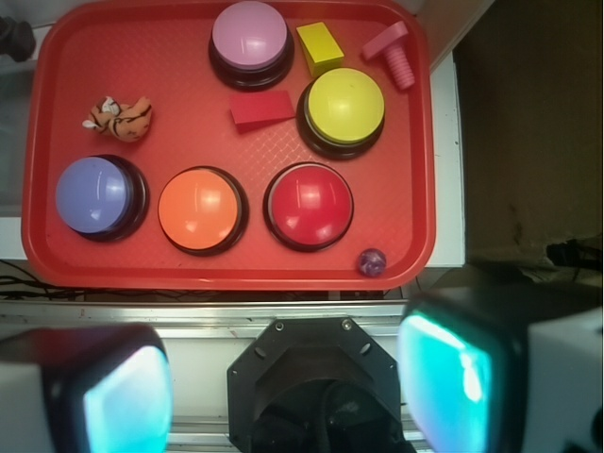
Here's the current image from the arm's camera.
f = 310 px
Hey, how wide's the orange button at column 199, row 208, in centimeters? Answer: 7.7 cm.
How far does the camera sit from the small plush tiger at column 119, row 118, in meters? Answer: 0.276 m.
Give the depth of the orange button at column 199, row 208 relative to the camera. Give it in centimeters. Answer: 26.8 cm.
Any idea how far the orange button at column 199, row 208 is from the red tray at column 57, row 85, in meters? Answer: 0.213 m.
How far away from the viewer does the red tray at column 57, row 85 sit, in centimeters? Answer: 30.2 cm.
